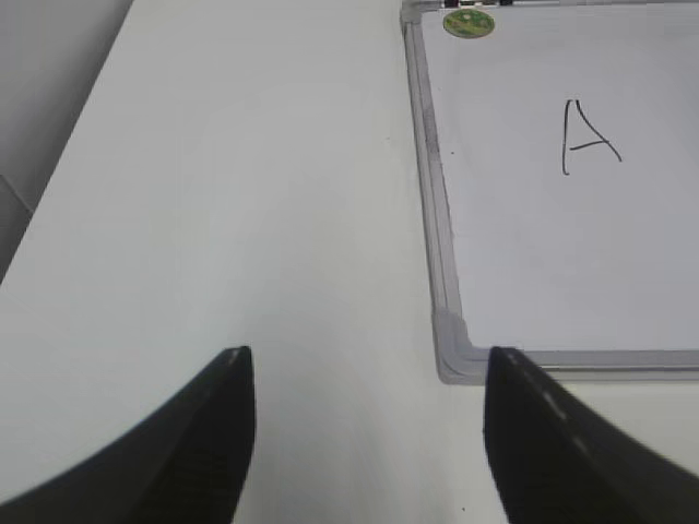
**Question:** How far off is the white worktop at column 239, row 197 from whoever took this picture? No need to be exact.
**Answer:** 0.46 meters

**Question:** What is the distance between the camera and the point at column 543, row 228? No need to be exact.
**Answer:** 0.42 meters

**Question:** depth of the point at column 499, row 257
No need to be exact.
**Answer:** 0.41 meters

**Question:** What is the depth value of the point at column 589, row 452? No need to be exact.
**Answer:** 0.08 meters

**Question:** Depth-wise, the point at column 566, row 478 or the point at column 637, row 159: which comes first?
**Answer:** the point at column 566, row 478

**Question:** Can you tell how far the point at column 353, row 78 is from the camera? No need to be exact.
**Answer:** 0.55 meters

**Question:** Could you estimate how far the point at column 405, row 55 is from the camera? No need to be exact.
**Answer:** 0.57 meters

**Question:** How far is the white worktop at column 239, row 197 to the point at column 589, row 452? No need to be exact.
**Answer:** 0.40 meters

